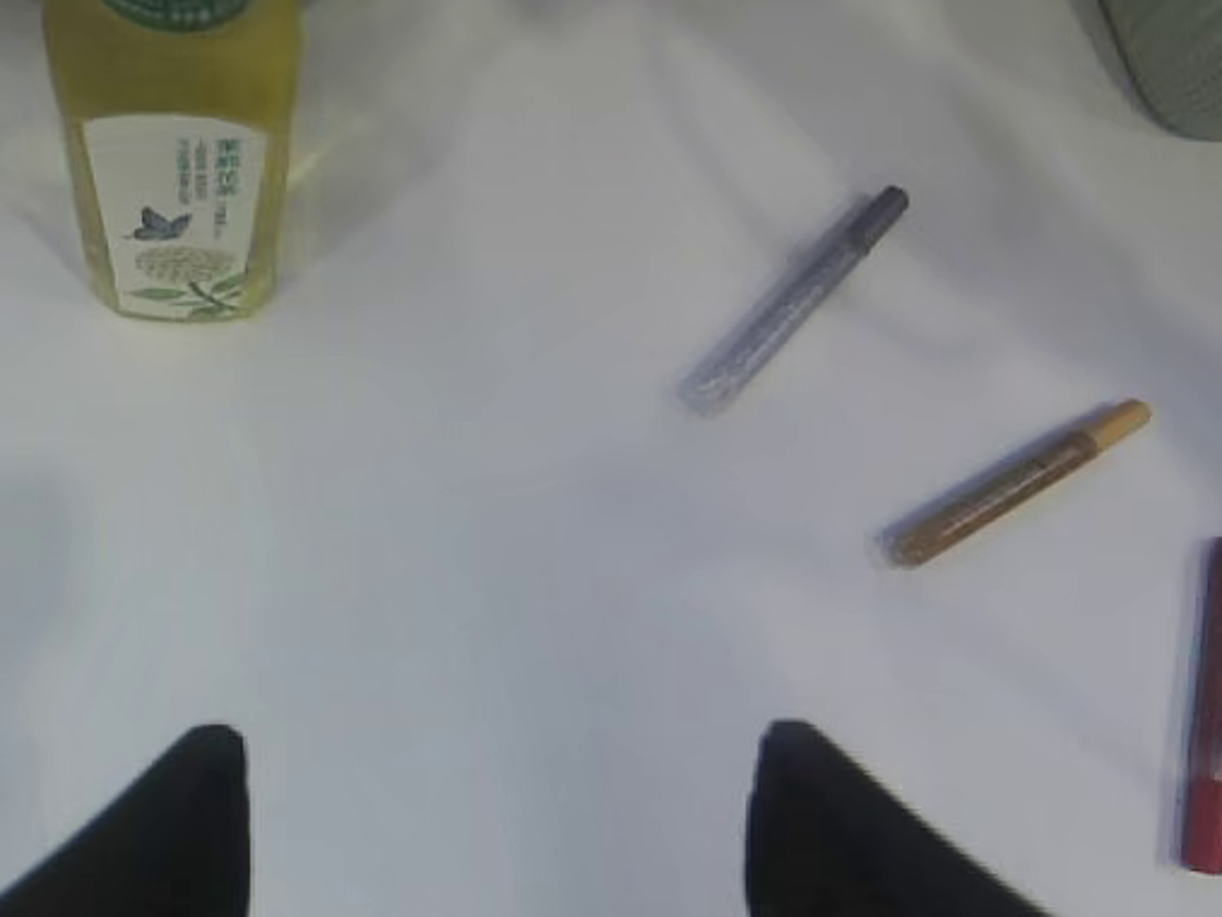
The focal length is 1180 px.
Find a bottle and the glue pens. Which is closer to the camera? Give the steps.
Bottle: at (174, 133), depth ≈ 28.7 cm
Glue pens: at (1016, 482), depth ≈ 44.8 cm
Compare the depths: 28.7 < 44.8
Answer: bottle
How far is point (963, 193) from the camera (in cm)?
49.1
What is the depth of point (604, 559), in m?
0.413
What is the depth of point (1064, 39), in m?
0.526
